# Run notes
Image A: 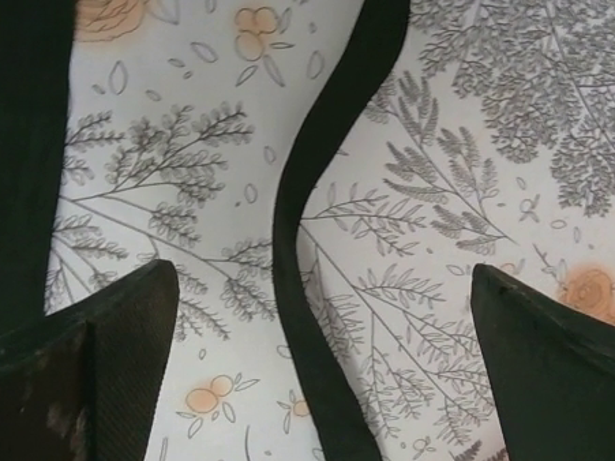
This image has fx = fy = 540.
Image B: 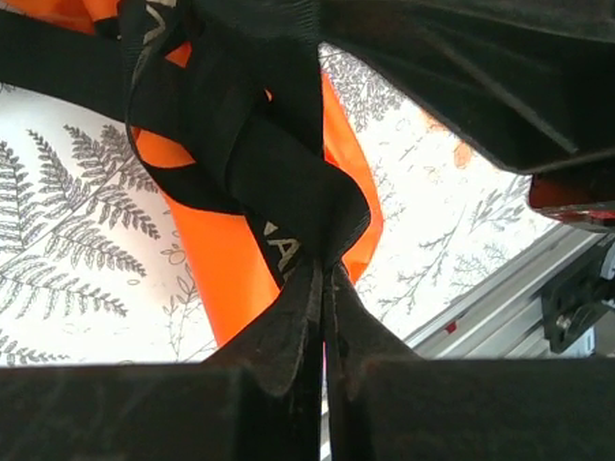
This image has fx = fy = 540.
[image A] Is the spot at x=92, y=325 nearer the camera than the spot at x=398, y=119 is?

Yes

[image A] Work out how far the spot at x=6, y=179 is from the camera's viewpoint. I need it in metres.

0.167 meters

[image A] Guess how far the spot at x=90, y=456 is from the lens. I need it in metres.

0.098 meters

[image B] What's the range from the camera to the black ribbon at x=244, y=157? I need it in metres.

0.148 meters

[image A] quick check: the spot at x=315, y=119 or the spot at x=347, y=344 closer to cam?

The spot at x=315, y=119

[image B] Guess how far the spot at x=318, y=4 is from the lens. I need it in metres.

0.104 meters

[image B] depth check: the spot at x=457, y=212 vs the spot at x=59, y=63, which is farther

The spot at x=457, y=212

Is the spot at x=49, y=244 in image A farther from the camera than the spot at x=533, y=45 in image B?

Yes

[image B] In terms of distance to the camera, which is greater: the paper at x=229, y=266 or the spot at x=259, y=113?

The paper at x=229, y=266

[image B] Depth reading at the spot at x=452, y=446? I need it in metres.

0.031 meters

